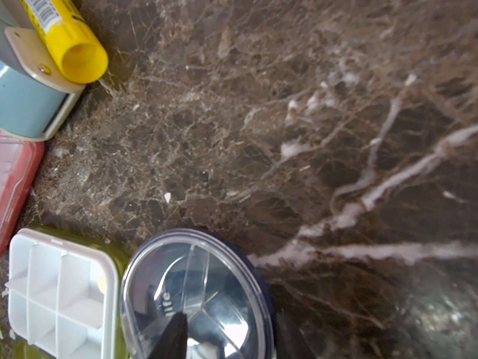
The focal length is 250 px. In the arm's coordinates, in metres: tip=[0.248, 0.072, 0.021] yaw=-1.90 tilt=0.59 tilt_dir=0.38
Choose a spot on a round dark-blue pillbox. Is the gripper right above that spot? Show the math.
Round dark-blue pillbox: pixel (204, 269)
Where the gripper would land: (233, 322)
Offset right in the image ≈ -0.013 m
Offset up in the image ≈ 0.018 m
Image right, in the arm's axes = (cos(yaw), sin(yaw)) = (cos(-1.90), sin(-1.90)) = (-0.323, -0.946)
Image up, in the arm's axes = (-sin(yaw), cos(yaw)) = (0.946, -0.323)
Move = offset right × image right + offset up × image up = -0.013 × (-0.323, -0.946) + 0.018 × (0.946, -0.323) = (0.021, 0.006) m
Target = tip + move = (0.248, 0.072) + (0.021, 0.006) = (0.269, 0.078) m
Distance to move = √(0.021² + 0.006²) = 0.022 m
Lined up (within 0.02 m)? 0.022 ≥ 0.02, so no
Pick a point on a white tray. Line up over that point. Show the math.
White tray: pixel (59, 295)
Where the gripper would land: (233, 322)
Offset right in the image ≈ -0.102 m
Offset up in the image ≈ -0.007 m, ignoring height (the point only appears above the landing spot because of the viewpoint)
Image right, in the arm's axes = (cos(yaw), sin(yaw)) = (cos(-1.90), sin(-1.90)) = (-0.323, -0.946)
Image up, in the arm's axes = (-sin(yaw), cos(yaw)) = (0.946, -0.323)
Move = offset right × image right + offset up × image up = -0.102 × (-0.323, -0.946) + (-0.007) × (0.946, -0.323) = (0.026, 0.099) m
Target = tip + move = (0.248, 0.072) + (0.026, 0.099) = (0.274, 0.171) m
Distance to move = √(0.026² + 0.099²) = 0.102 m
Lined up before moving (within 0.02 m)? 0.102 ≥ 0.02, so no
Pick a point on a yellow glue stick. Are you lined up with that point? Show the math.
Yellow glue stick: pixel (56, 17)
Where the gripper would land: (233, 322)
Offset right in the image ≈ -0.097 m
Offset up in the image ≈ 0.130 m
Image right, in the arm's axes = (cos(yaw), sin(yaw)) = (cos(-1.90), sin(-1.90)) = (-0.323, -0.946)
Image up, in the arm's axes = (-sin(yaw), cos(yaw)) = (0.946, -0.323)
Move = offset right × image right + offset up × image up = -0.097 × (-0.323, -0.946) + 0.130 × (0.946, -0.323) = (0.154, 0.050) m
Target = tip + move = (0.248, 0.072) + (0.154, 0.050) = (0.402, 0.122) m
Distance to move = √(0.154² + 0.050²) = 0.162 m
Lined up (within 0.02 m)? 0.162 ≥ 0.02, so no
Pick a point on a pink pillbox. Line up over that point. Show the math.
Pink pillbox: pixel (28, 177)
Where the gripper would land: (233, 322)
Offset right in the image ≈ -0.151 m
Offset up in the image ≈ 0.053 m
Image right, in the arm's axes = (cos(yaw), sin(yaw)) = (cos(-1.90), sin(-1.90)) = (-0.323, -0.946)
Image up, in the arm's axes = (-sin(yaw), cos(yaw)) = (0.946, -0.323)
Move = offset right × image right + offset up × image up = -0.151 × (-0.323, -0.946) + 0.053 × (0.946, -0.323) = (0.099, 0.126) m
Target = tip + move = (0.248, 0.072) + (0.099, 0.126) = (0.347, 0.198) m
Distance to move = √(0.099² + 0.126²) = 0.160 m
Lined up before moving (within 0.02 m)? 0.160 ≥ 0.02, so no
